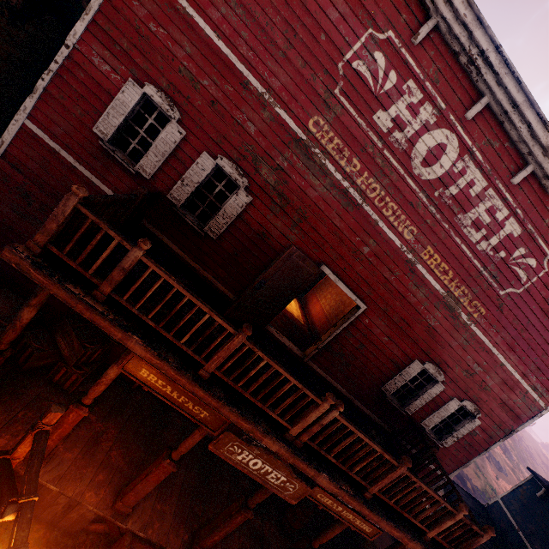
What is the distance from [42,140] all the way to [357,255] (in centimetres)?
773

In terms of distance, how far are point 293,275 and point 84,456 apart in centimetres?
595

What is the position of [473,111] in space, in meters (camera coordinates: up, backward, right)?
(3.63, -6.14, 4.44)

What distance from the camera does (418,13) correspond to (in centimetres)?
562

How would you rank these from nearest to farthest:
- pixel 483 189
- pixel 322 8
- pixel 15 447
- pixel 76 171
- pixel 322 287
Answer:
pixel 15 447 → pixel 322 8 → pixel 76 171 → pixel 483 189 → pixel 322 287

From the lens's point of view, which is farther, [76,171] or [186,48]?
[76,171]

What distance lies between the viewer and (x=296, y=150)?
20.7 feet

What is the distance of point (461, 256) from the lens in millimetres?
7219

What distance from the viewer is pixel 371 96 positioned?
238 inches

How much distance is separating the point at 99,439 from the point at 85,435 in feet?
1.03

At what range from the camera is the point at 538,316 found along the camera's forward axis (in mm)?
7824

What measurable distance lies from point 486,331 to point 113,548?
10394 mm

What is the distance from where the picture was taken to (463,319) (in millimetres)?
7758

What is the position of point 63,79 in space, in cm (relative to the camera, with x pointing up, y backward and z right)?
(408, -573, -442)

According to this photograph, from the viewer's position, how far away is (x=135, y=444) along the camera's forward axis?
6.80 metres

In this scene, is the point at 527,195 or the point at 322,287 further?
the point at 322,287

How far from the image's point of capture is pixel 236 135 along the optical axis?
6.15 metres

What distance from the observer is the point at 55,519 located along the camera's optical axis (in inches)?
213

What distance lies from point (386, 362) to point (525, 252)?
467 centimetres

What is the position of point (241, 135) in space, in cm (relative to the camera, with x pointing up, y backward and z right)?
(312, -618, -74)

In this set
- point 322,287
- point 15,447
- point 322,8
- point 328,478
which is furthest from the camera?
point 322,287

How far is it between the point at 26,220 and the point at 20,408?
165 inches

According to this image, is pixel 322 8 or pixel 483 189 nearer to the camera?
pixel 322 8
